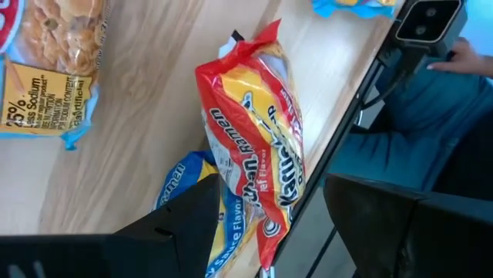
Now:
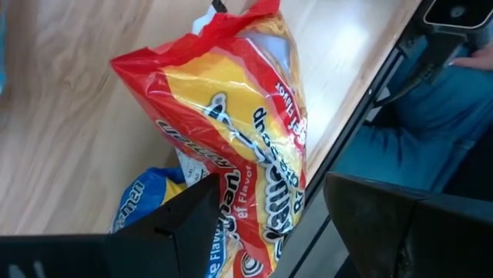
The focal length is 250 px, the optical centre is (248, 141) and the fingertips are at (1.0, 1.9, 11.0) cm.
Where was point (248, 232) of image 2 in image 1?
[267, 201]
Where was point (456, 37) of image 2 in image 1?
[422, 49]
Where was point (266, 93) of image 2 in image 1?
[275, 95]
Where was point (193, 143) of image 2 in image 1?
[232, 127]
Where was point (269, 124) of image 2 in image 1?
[278, 119]
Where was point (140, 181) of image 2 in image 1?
[182, 163]
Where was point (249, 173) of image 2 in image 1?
[264, 155]
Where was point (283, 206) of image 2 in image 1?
[291, 177]
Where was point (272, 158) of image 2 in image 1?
[282, 141]
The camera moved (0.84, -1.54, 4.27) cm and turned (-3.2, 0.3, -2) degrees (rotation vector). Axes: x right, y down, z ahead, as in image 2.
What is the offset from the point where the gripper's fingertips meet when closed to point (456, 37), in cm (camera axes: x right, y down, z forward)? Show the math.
In image 1: (422, 49)
Lens distortion: small
Without the rotation = (422, 49) rotated by (3.2, -0.3, 2) degrees = (427, 39)
Disparity in x = 427 - 456 = -29 px
Pixels from centre = 427 - 248 = 179 px
Depth = (focal length * move right - pixels from centre * move ahead) / disparity = (250 * 0.84 - 179 * 4.27) / (-29) = (210 - 764.33) / (-29) = -554.33 / (-29) = 19.1 cm
Right of the camera ≈ 16.1 cm
Down from the camera ≈ -8.0 cm
Offset = (right, down, depth) - fingertips = (16.1, -8.0, 19.1) - (1.0, 1.9, 11.0) = (15.1, -9.9, 8.1) cm
Between the fingers? no
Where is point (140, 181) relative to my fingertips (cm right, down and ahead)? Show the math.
In image 1: (182, 163)
Lens distortion: small
Without the rotation = (182, 163) rotated by (3.2, -0.3, 2) degrees = (180, 147)
Disparity in x = 180 - 140 = 40 px
Pixels from centre = 180 - 248 = -68 px
Depth = (focal length * move right - pixels from centre * move ahead) / disparity = (250 * 0.84 - (-68) * 4.27) / 40 = (210 - (-290.36)) / 40 = 500.36 / 40 = 12.5 cm
Right of the camera = (x - centre x) * depth / focal length = (140 - 248) * 12.5 / 250 = -5.4 cm
Down from the camera = (y - centre y) * depth / focal length = (181 - 141) * 12.5 / 250 = 2.0 cm
Offset = (right, down, depth) - fingertips = (-5.4, 2.0, 12.5) - (1.0, 1.9, 11.0) = (-6.4, 0.1, 1.5) cm
Between the fingers? no
